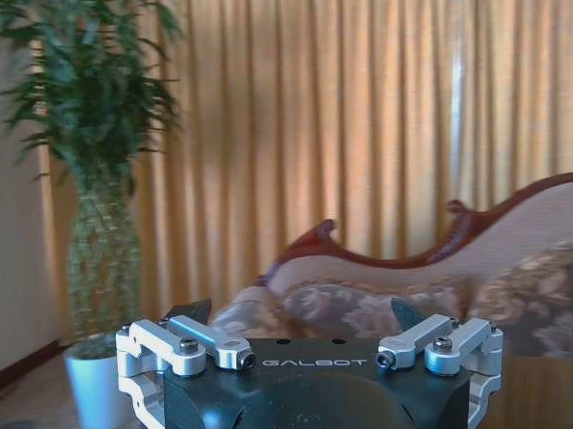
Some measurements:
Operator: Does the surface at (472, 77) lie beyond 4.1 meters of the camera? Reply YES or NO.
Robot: NO.
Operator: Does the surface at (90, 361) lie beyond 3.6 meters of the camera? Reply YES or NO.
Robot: NO.
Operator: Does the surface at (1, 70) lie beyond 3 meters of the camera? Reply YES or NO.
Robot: NO.
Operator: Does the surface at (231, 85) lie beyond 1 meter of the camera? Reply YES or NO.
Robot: YES.
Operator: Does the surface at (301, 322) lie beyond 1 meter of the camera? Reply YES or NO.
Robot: YES.
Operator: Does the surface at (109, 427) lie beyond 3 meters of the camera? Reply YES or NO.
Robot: NO.
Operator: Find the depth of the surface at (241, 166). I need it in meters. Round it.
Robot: 2.3
